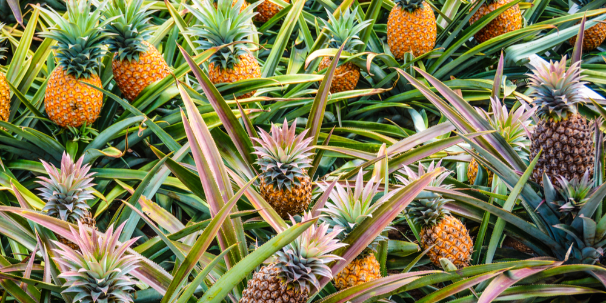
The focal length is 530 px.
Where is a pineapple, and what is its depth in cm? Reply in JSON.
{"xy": [560, 123], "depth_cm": 127.9}
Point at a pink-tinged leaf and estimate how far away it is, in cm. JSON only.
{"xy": [378, 222], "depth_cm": 115.9}
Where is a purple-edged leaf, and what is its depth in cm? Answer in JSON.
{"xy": [223, 112], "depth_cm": 148.9}
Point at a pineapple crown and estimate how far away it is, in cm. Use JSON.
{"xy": [352, 206], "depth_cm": 118.3}
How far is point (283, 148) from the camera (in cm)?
134.2
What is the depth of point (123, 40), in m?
1.725
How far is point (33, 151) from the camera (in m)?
1.711
